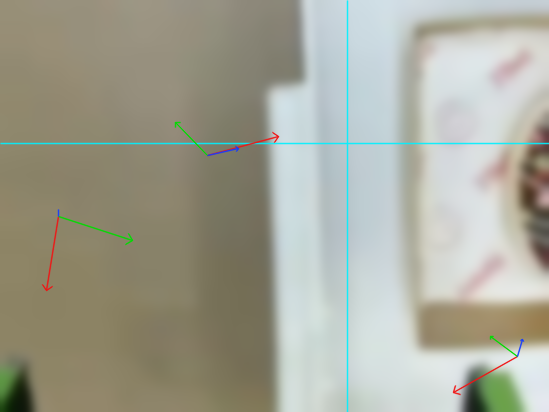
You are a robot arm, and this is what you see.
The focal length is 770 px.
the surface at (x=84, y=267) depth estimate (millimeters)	339
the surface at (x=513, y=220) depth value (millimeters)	315
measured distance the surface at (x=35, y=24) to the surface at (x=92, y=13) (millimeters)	26
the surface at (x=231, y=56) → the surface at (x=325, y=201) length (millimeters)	73
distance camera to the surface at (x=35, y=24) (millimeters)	318
